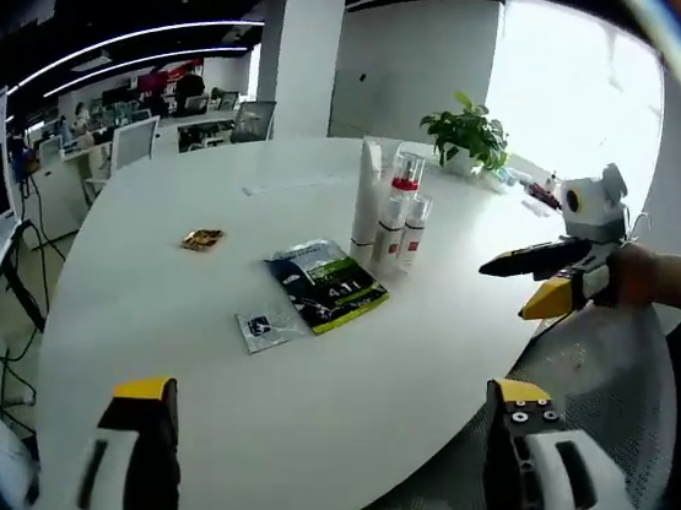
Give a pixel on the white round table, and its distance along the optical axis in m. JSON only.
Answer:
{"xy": [183, 340], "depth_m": 0.238}

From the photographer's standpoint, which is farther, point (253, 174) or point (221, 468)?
point (253, 174)

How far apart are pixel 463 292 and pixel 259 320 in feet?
0.97

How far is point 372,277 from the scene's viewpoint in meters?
0.36

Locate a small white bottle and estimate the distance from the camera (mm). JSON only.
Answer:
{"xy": [415, 231], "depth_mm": 337}

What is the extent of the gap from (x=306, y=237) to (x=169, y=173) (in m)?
0.58

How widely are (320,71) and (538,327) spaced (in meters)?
3.11

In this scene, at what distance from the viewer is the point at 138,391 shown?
70 mm

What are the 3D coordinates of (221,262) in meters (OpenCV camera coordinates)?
(-0.175, 0.010, 0.353)

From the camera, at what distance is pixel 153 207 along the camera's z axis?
18.60 inches

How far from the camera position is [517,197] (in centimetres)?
95.0

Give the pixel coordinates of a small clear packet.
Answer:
(263,329)

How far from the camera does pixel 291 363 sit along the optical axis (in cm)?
24.2

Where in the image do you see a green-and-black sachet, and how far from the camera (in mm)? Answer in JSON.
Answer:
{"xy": [329, 287], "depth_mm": 335}

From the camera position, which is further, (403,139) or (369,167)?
(403,139)

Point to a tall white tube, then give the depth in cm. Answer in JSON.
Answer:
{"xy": [368, 200], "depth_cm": 33.4}

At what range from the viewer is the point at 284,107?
2485mm

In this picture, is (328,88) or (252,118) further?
(328,88)

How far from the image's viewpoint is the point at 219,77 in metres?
4.52

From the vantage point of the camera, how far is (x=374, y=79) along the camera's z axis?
2.83 meters

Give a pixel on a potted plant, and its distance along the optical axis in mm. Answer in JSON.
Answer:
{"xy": [469, 133], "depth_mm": 863}

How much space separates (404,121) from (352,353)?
10.146 feet

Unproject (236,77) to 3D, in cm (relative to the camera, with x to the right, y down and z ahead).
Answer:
(-242.9, -425.2, 472.7)
